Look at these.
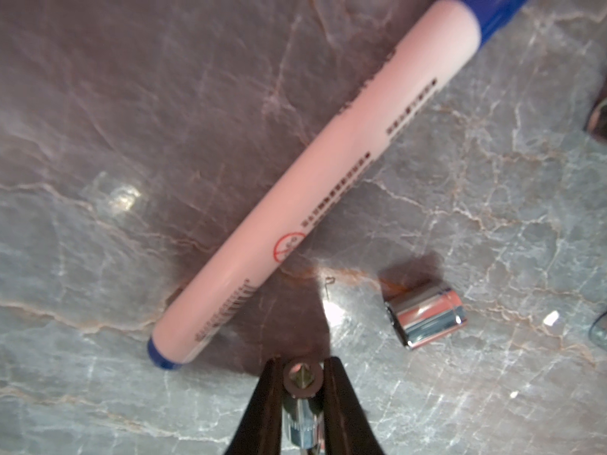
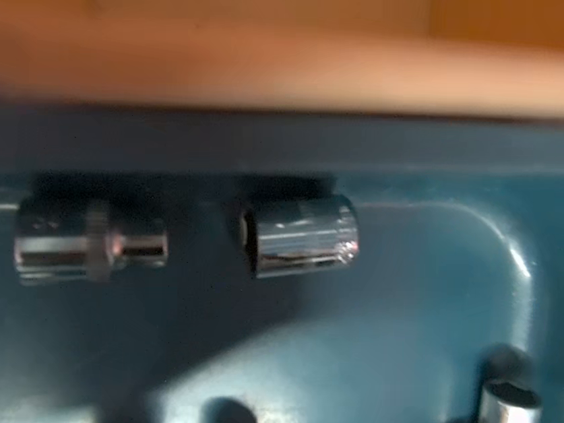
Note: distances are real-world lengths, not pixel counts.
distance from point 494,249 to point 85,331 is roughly 119 millimeters
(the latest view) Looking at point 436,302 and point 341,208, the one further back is point 436,302.
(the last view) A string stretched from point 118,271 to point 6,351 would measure 31 millimeters.
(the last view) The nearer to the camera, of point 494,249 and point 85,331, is point 85,331.
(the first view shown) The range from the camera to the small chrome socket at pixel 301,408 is 85 millimeters.
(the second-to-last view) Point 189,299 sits 69 millimeters from the camera.
